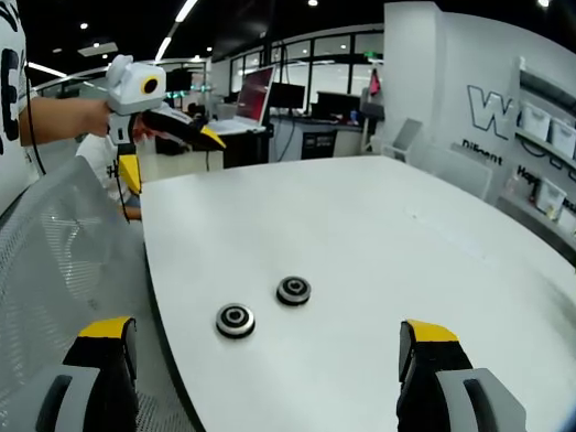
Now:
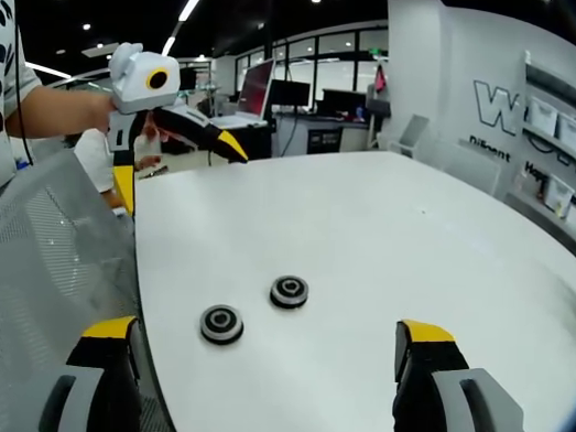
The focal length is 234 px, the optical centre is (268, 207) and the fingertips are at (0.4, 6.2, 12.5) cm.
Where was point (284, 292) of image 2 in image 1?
[290, 291]
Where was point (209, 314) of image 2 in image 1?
[225, 311]
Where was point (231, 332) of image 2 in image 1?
[245, 327]
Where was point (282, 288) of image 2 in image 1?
[288, 287]
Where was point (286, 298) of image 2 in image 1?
[292, 296]
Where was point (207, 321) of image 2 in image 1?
[223, 317]
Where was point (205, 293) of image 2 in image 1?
[217, 291]
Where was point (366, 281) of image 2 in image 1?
[362, 282]
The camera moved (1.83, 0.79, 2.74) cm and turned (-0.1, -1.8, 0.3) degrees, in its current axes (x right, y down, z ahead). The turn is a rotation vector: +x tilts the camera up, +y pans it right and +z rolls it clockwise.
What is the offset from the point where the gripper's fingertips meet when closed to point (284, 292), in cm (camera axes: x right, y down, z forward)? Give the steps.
Same point in image 1: (290, 291)
Lens distortion: small
Without the rotation = (290, 291) rotated by (0.1, 1.8, -0.3) degrees = (298, 291)
Disparity in x = 298 - 284 = 14 px
Pixels from centre = 298 - 268 = 30 px
Depth = (focal length * move right - pixels from centre * move ahead) / disparity = (234 * 1.83 - 30 * 2.74) / 14 = (428.22 - 82.2) / 14 = 346.02 / 14 = 24.7 cm
Right of the camera ~ 1.8 cm
Down from the camera ~ 9.4 cm
Offset = (right, down, depth) - fingertips = (1.8, 9.4, 24.7) - (0.4, 6.2, 12.5) = (1.4, 3.2, 12.2) cm
Is that point where the fingertips would close? no
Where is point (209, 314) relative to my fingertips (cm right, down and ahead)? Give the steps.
Same point in image 1: (225, 311)
Lens distortion: too large to triangulate
Depth ~ 21.1 cm
Right of the camera ~ -5.9 cm
Down from the camera ~ 10.6 cm
Offset = (right, down, depth) - fingertips = (-5.9, 10.6, 21.1) - (0.4, 6.2, 12.5) = (-6.3, 4.4, 8.6) cm
Is that point where the fingertips would close? no
